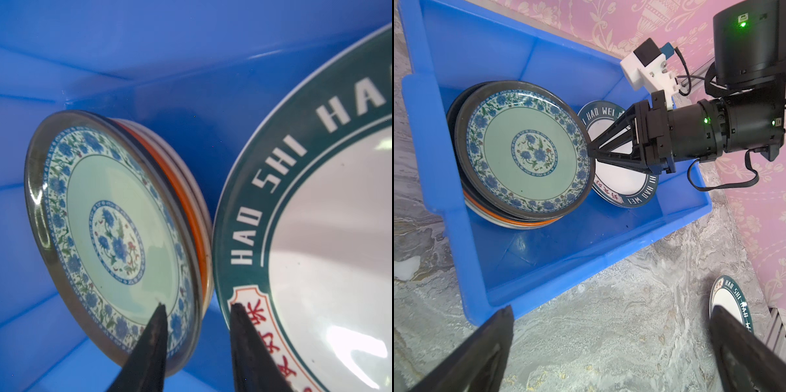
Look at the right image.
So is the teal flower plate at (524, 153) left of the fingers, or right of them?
left
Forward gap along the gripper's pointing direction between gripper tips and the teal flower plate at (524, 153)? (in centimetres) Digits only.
18.0
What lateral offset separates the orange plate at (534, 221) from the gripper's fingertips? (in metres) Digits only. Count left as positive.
+0.078
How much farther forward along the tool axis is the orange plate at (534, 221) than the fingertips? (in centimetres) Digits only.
13.1
